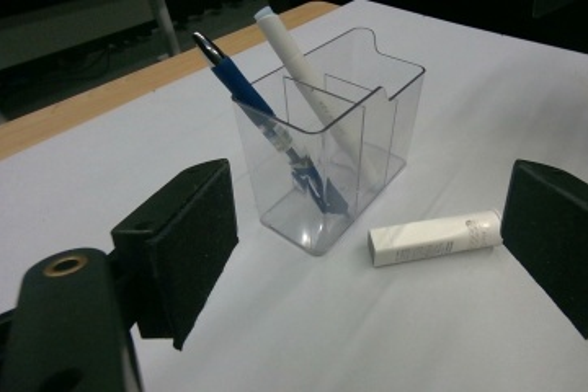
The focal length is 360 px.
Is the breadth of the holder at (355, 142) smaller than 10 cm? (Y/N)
N
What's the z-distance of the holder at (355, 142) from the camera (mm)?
206 mm
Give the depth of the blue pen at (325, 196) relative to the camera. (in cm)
20.9 cm
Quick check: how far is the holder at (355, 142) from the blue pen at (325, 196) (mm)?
36 mm
